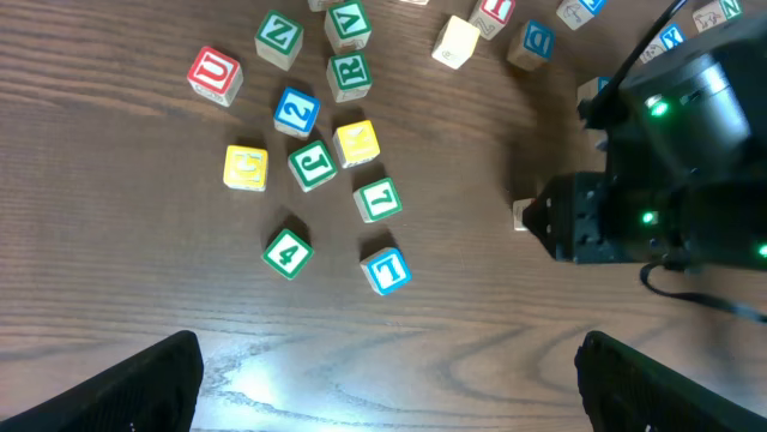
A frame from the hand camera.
To aim directly at the blue-topped block at pixel 300,106, the end effector must shift, in its own camera frame, up.
The camera sees the yellow block at pixel 246,168 at a depth of 30.2 centimetres.
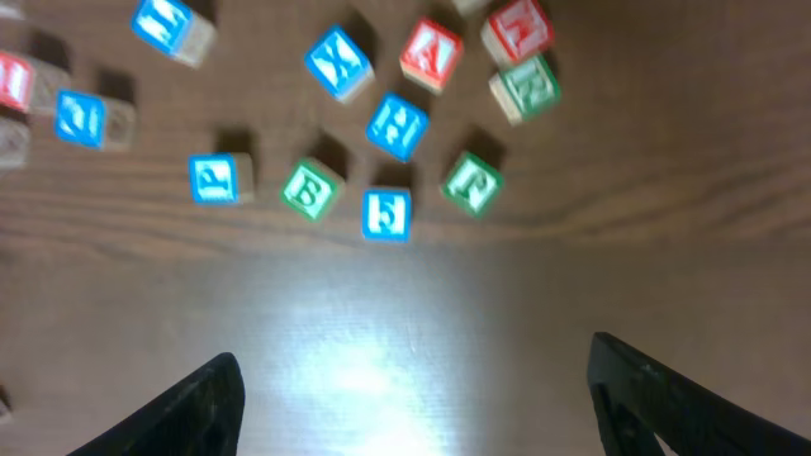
To aim directly at the red-faced block at pixel 432,55, the end effector must shift, in its own camera frame, up.
The camera sees the red-faced block at pixel 432,55 at a depth of 24.6 centimetres.
